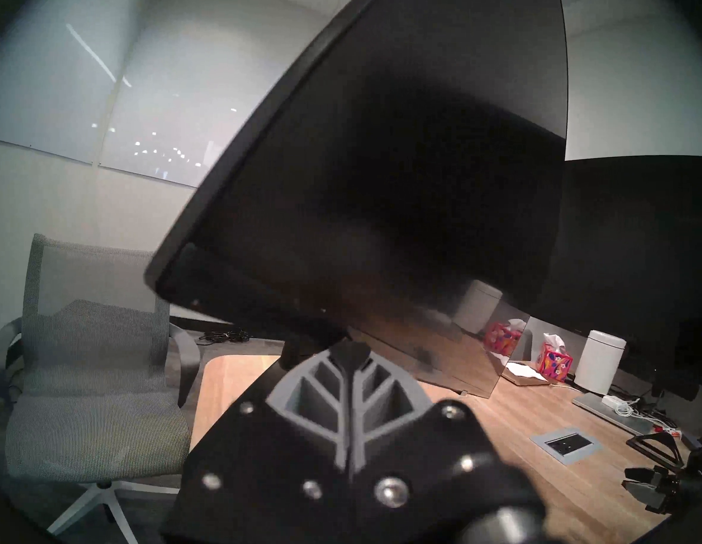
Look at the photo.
- depth of pixel (121, 149): 191 cm
- which farther pixel (192, 82) or pixel (614, 106): pixel (192, 82)
- pixel (146, 246) vs pixel (391, 456) farther: pixel (146, 246)
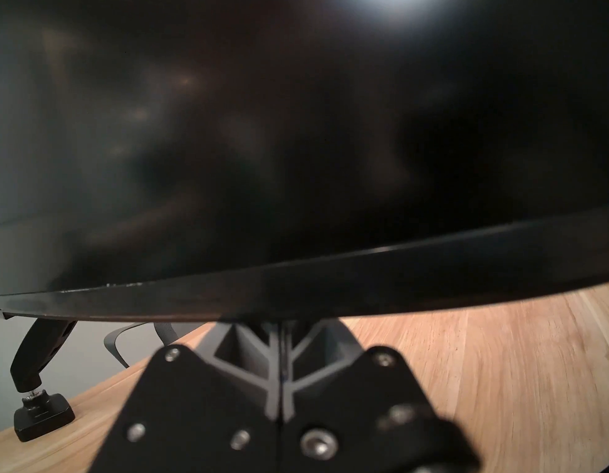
- depth of pixel (459, 322): 46 cm
- which farther pixel (525, 402) or pixel (456, 187): pixel (525, 402)
- pixel (95, 165) vs pixel (551, 224) farther: pixel (95, 165)
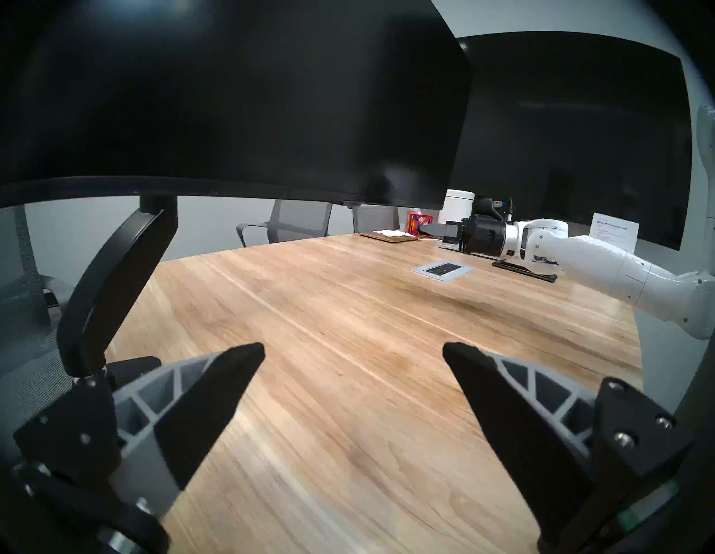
- depth of pixel (377, 539): 17 cm
- which farther pixel (469, 30) or pixel (581, 209): pixel (469, 30)
- pixel (386, 288) vs pixel (490, 141) farther: pixel (490, 141)
